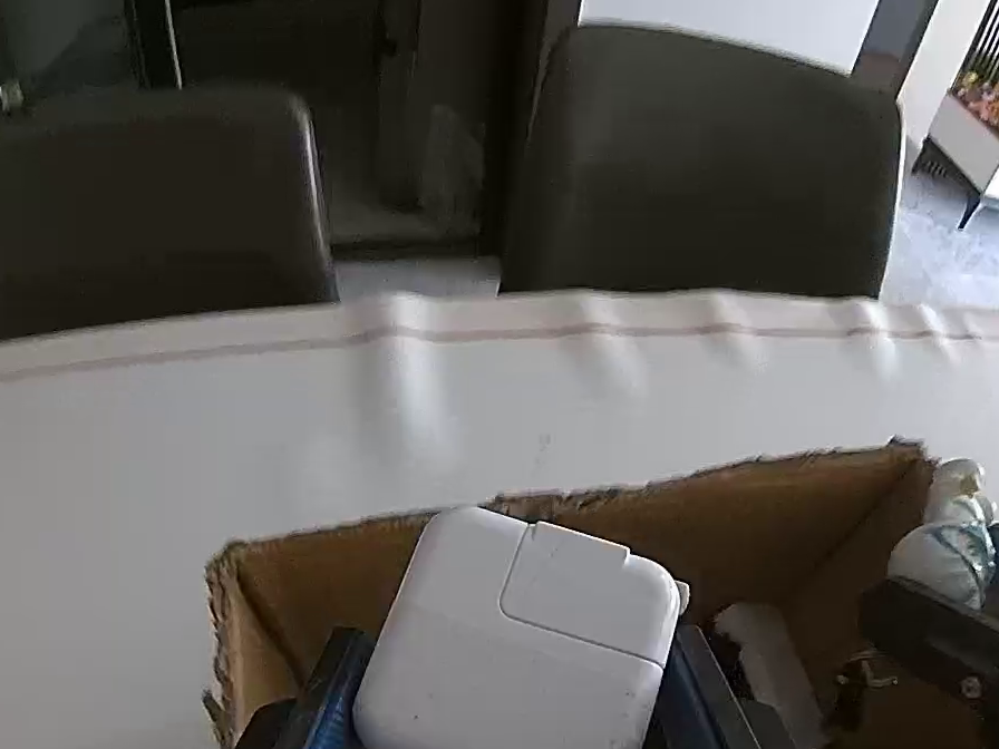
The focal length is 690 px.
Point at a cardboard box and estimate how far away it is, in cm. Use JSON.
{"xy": [791, 529], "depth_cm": 23.5}
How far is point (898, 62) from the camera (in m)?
2.255
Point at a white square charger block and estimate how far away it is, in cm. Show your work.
Position in the image: (524, 640)
Opposite edges: (387, 621), (653, 703)
Size in pixels = √((653 − 387)² + (703 − 621)²) = 278 px
True size ≈ 4.2 cm
Distance from the camera = focal length × true size / size in pixels = 690 × 4.2 / 278 = 10.4 cm
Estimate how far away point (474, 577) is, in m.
0.105
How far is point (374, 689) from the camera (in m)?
0.097
